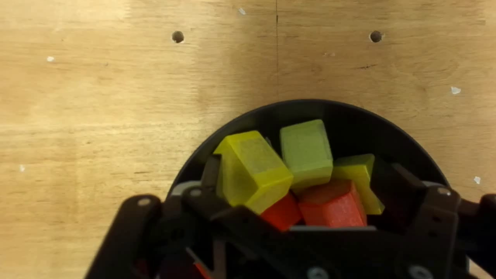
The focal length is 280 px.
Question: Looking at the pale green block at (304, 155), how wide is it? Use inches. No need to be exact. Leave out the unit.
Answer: 1

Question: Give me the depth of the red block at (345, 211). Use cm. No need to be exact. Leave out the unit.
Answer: 17

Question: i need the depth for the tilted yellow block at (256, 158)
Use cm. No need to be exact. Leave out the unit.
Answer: 16

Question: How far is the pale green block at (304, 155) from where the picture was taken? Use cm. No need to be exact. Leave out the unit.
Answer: 18

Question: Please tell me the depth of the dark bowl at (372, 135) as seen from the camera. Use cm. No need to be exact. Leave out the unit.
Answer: 17

